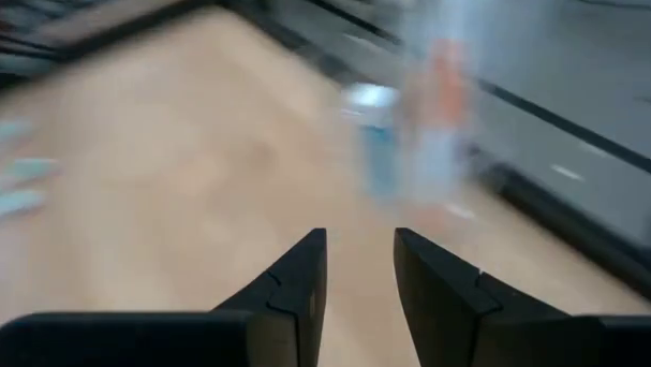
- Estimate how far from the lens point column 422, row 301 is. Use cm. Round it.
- around 8 centimetres
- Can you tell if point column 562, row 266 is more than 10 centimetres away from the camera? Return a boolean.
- true
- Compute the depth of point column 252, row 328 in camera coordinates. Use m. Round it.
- around 0.04 metres
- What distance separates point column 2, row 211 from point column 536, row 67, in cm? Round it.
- around 201 centimetres
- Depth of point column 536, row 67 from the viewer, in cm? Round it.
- around 170 centimetres
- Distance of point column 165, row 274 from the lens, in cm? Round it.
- around 28 centimetres
